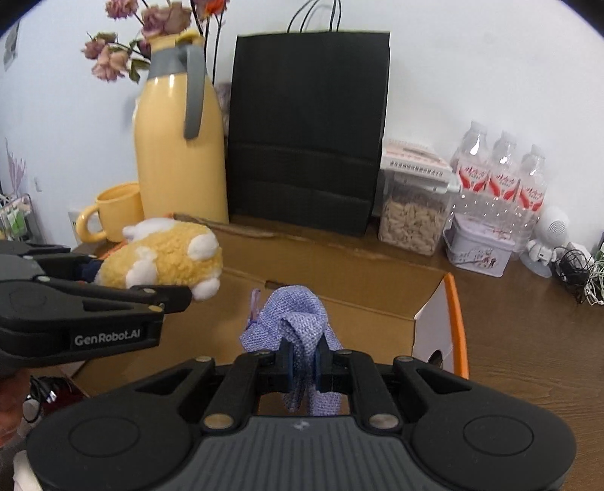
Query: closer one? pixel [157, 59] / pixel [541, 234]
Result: Pixel [157, 59]
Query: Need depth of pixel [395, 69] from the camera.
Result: About 38.0 centimetres
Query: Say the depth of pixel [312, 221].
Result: About 46.0 centimetres
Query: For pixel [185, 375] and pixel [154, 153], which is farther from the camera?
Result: Pixel [154, 153]
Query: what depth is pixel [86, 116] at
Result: About 62.2 centimetres
